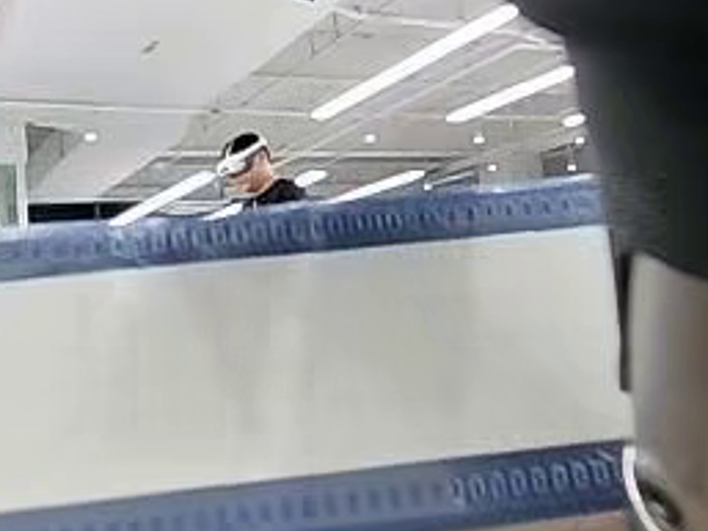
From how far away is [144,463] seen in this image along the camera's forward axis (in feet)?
0.270

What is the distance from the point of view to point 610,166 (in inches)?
2.69

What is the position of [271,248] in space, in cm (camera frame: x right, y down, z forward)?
(-0.9, -0.2, 8.9)

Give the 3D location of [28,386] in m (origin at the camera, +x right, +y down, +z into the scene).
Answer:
(-0.031, 0.012, 0.081)

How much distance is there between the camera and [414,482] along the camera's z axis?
0.088 meters

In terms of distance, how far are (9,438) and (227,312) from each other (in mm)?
24

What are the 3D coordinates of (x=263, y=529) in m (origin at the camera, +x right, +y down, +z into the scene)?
(-0.009, 0.025, 0.084)

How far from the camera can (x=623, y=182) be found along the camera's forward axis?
0.224 ft

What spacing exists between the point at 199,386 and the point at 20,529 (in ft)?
0.068

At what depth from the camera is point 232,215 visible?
0.292 feet

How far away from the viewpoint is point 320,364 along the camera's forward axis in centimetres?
8.8

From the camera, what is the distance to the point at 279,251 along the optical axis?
89mm

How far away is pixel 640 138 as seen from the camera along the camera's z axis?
6.4cm

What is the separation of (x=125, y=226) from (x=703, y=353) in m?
0.053

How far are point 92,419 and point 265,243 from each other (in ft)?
0.080

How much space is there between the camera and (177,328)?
0.279ft
